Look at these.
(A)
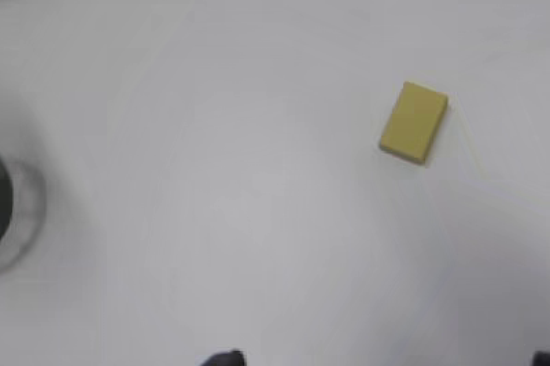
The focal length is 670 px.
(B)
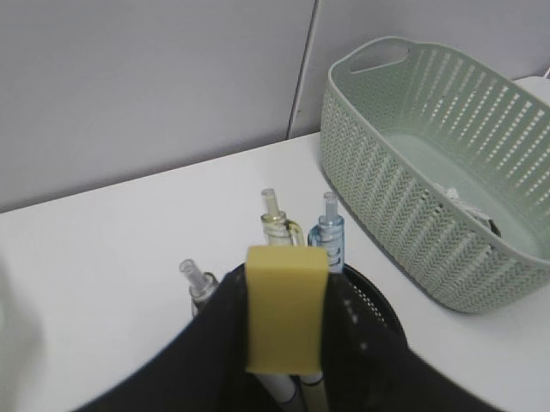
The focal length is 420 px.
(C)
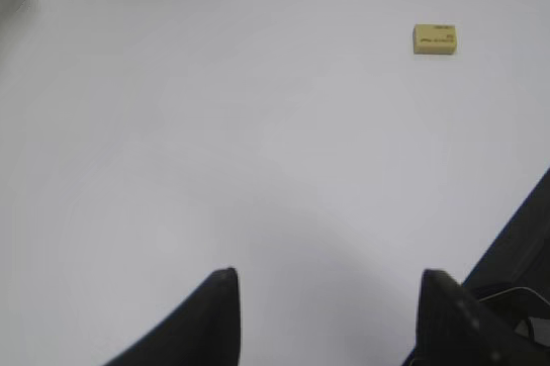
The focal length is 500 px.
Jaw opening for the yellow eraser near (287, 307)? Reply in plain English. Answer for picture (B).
Width-wise, the yellow eraser near (287, 307) comes in at 1.8 cm.
